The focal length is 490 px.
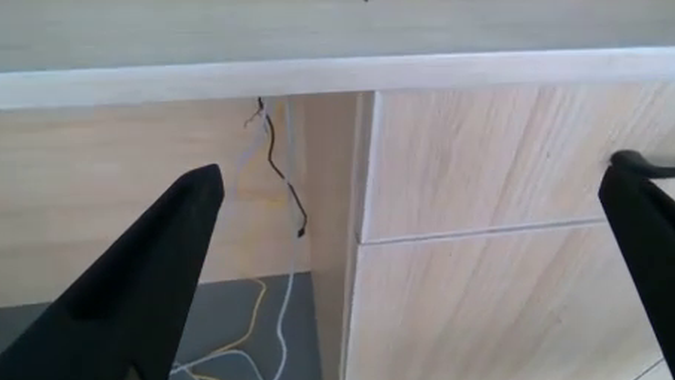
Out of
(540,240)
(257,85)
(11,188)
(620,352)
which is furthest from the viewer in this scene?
(11,188)

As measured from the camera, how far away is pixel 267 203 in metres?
1.01

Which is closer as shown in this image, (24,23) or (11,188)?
(24,23)

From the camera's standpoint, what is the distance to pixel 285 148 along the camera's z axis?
88.7cm

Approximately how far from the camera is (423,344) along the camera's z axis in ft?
1.51

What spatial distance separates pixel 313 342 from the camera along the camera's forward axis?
3.713 feet

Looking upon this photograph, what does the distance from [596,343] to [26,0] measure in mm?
593

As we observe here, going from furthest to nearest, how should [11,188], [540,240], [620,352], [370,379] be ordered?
1. [11,188]
2. [620,352]
3. [370,379]
4. [540,240]

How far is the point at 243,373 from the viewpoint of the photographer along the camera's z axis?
1083 mm

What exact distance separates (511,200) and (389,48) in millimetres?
145

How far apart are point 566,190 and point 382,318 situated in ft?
0.59

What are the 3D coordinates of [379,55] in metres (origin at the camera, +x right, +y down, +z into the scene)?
(0.019, -0.059, 0.220)

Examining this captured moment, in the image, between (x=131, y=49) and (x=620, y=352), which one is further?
(x=620, y=352)

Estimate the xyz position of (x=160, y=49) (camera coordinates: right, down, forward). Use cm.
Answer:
(-7.5, -6.0, 21.8)

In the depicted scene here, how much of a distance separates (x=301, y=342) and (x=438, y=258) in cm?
84.7

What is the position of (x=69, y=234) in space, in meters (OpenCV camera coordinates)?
(-0.527, 0.089, 1.019)

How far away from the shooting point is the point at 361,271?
0.35 metres

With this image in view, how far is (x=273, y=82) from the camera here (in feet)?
0.71

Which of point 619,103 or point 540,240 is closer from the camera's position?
point 619,103

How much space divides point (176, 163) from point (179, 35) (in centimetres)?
72.5

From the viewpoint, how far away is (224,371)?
1.08 m

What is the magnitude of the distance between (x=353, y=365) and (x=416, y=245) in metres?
0.20

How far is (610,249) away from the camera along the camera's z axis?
1.222 feet
